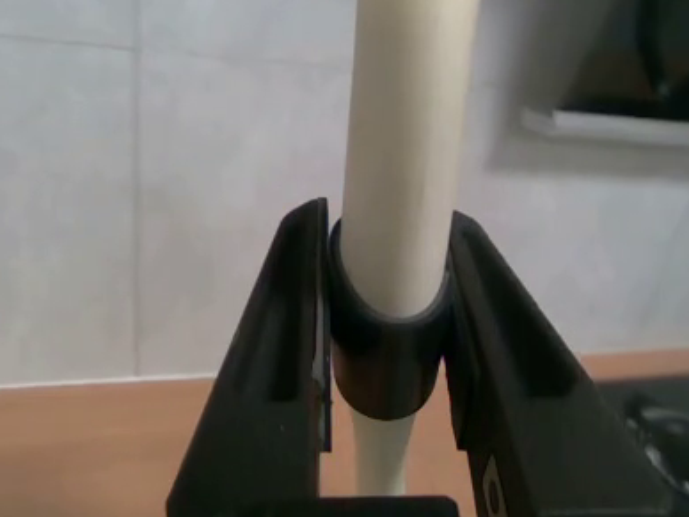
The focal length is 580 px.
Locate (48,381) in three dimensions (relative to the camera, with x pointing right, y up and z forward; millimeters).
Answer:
(-375, -155, 720)

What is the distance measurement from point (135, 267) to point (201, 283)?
0.082 metres

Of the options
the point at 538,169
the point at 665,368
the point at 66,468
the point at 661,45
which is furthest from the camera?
the point at 665,368

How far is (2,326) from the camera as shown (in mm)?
672

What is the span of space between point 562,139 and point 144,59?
1.813ft

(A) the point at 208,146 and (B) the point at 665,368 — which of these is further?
(B) the point at 665,368

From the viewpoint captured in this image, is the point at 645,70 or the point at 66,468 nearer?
the point at 66,468

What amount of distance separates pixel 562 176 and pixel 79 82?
0.640 metres

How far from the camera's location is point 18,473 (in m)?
0.541

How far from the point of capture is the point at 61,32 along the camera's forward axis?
55.5cm

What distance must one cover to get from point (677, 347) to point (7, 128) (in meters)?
1.159

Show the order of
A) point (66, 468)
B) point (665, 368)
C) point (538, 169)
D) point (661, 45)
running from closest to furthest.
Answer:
point (66, 468) < point (661, 45) < point (538, 169) < point (665, 368)

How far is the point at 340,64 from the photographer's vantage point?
65.4 cm

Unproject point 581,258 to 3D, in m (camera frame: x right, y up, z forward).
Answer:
(0.375, 0.000, 0.919)

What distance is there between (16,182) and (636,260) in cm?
91.6

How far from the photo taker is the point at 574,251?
35.78 inches

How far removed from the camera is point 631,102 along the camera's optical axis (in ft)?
2.432

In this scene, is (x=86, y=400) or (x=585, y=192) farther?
(x=585, y=192)

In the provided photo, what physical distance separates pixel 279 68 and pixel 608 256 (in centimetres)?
62.0

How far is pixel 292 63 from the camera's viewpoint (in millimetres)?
638

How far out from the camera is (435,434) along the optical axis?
67.7cm

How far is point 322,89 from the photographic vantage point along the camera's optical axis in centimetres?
66.1

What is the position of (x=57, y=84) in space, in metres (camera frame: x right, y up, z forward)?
(-0.292, 0.176, 0.574)
